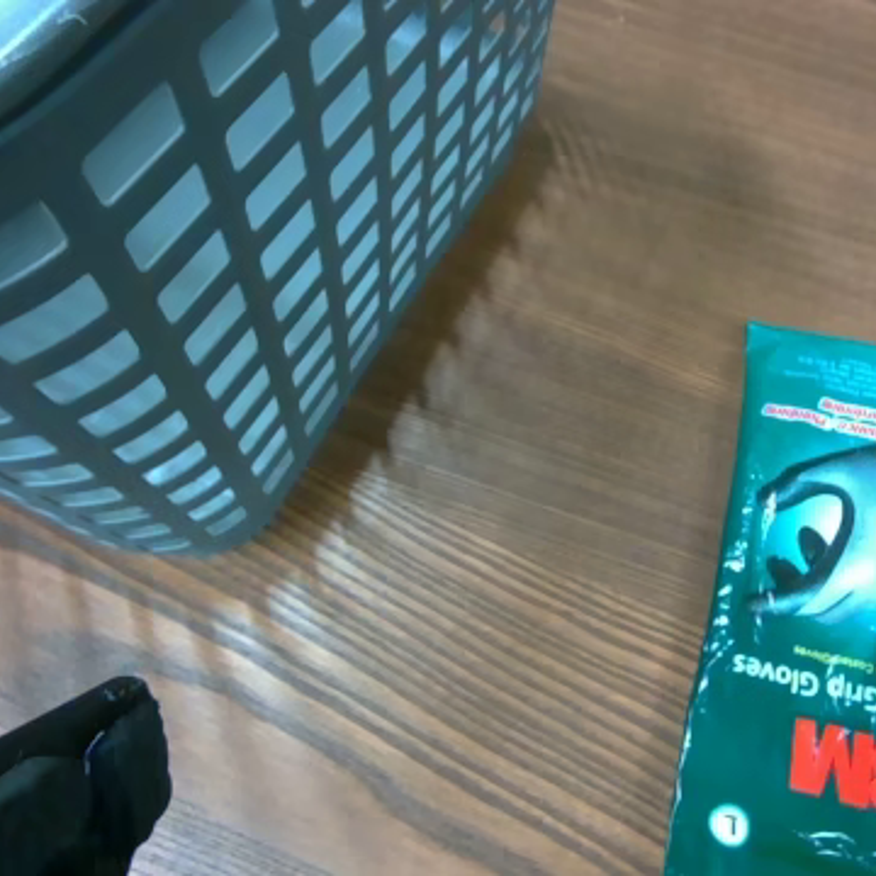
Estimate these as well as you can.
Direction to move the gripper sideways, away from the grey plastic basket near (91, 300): right.
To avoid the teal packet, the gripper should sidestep left.
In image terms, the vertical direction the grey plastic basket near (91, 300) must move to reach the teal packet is down.
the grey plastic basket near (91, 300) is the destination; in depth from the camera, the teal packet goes closer
